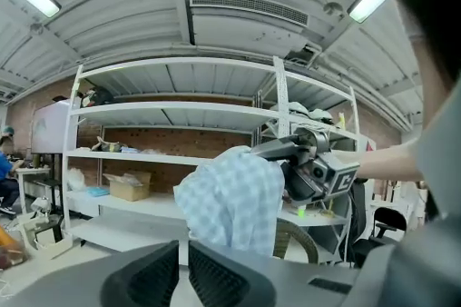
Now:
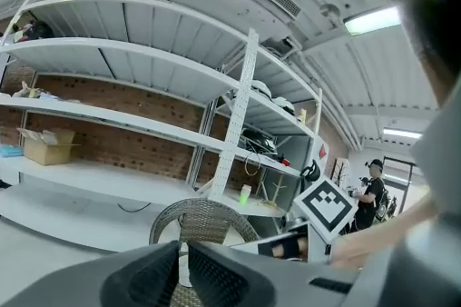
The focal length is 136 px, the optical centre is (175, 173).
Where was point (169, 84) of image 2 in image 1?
[218, 122]
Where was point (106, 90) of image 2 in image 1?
[166, 135]
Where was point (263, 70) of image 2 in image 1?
[295, 87]
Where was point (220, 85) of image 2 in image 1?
[263, 118]
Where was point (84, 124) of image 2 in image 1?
[153, 164]
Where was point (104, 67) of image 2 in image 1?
[163, 118]
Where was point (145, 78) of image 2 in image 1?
[198, 121]
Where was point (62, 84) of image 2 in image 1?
[128, 134]
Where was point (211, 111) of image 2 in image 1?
[258, 135]
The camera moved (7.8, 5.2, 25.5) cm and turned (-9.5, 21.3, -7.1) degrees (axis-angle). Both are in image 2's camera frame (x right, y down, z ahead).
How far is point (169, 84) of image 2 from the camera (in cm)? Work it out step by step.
Same point in image 1: (218, 122)
Lens distortion: too large to triangulate
Estimated depth ≈ 106.4 cm
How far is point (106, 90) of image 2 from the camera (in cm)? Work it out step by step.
Same point in image 1: (166, 135)
Lens distortion: too large to triangulate
Estimated depth ≈ 118.8 cm
